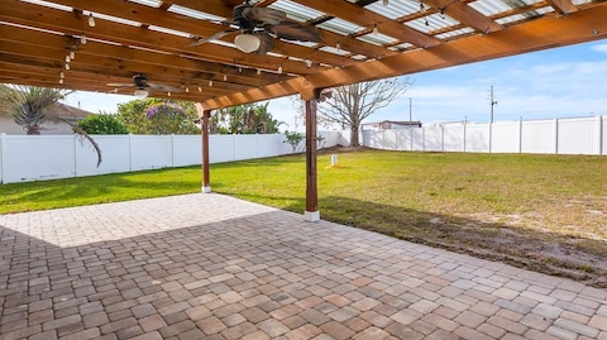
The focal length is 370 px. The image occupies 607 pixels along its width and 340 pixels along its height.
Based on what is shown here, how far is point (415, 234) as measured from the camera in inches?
210

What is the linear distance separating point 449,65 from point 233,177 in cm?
877

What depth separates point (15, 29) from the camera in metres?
4.06

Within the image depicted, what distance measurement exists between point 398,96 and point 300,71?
56.1 ft

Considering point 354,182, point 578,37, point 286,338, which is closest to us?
point 286,338

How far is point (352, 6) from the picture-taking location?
3444 mm

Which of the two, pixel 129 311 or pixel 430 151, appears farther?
pixel 430 151

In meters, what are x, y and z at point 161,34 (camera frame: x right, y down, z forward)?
(-1.60, -1.51, 4.25)

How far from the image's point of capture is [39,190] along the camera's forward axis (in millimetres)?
9709

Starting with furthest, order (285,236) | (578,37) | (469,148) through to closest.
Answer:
(469,148), (285,236), (578,37)

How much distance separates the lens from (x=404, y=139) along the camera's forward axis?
20292mm

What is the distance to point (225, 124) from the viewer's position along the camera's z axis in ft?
68.7

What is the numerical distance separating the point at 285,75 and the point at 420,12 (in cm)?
321

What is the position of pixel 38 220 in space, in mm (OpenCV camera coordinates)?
(-4635, 888, 6420)

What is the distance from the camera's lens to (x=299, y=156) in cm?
1934

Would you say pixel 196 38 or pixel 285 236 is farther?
pixel 285 236

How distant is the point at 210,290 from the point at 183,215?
367 cm

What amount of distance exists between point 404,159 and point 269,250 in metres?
11.6

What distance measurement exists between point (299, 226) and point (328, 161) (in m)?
10.5

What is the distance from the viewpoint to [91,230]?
568cm

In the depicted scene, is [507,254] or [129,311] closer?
[129,311]

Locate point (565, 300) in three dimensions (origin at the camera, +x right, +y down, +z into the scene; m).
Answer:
(2.22, 1.11, 3.15)

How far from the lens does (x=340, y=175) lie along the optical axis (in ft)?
39.8
